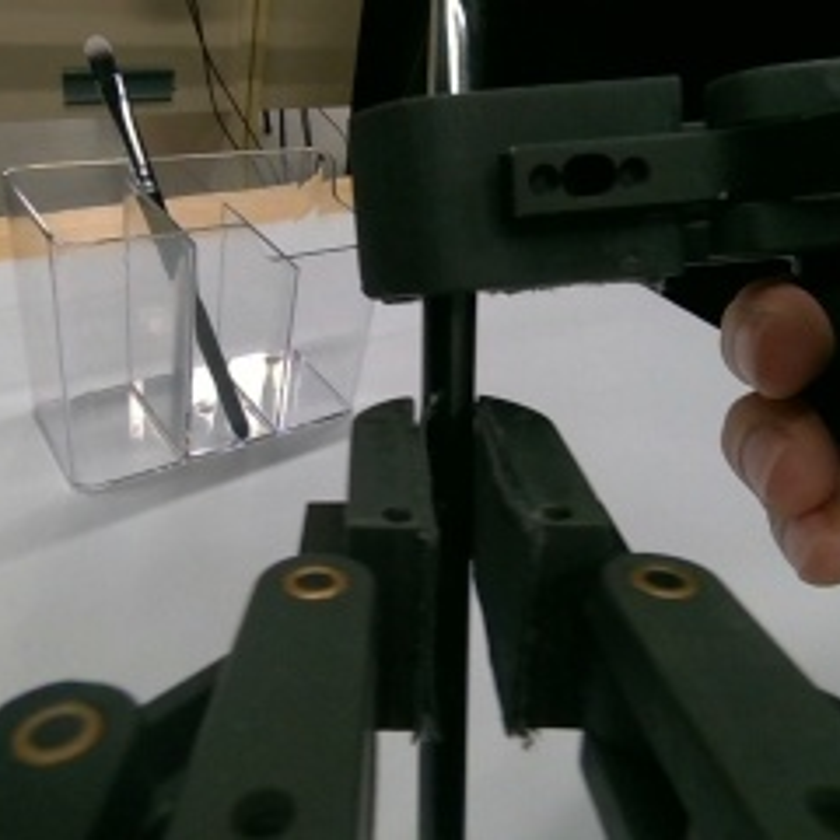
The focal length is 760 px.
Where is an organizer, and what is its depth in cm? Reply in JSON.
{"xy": [246, 250], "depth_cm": 25.5}
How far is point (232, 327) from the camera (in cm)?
27.1
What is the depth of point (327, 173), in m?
0.317
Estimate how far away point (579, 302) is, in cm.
48.0
